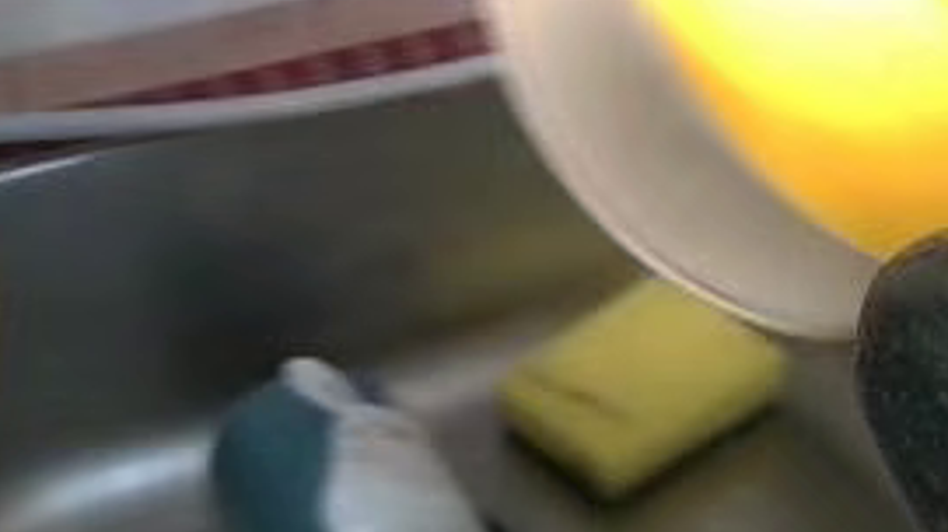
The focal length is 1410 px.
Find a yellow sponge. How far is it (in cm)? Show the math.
Pixel: (655, 376)
Edge pixels: (598, 314), (686, 453)
Size in pixels = sqrt((686 - 598)**2 + (453 - 314)**2) = 165 px
Actual size ~ 6.8 cm
Depth = focal length * actual size / size in pixels = 1410 * 6.8 / 165 = 58.1 cm
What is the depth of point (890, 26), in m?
0.13
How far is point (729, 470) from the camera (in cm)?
53.7
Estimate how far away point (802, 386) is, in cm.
55.2
